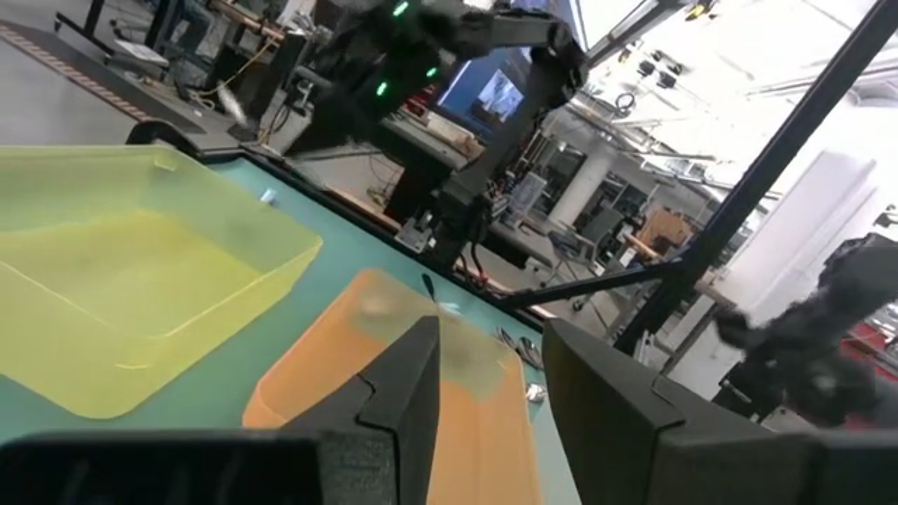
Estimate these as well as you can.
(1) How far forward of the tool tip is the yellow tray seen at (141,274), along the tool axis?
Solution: 25.9 centimeters
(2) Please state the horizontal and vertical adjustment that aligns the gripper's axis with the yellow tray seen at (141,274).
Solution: left: 27.7 centimeters / down: 9.0 centimeters
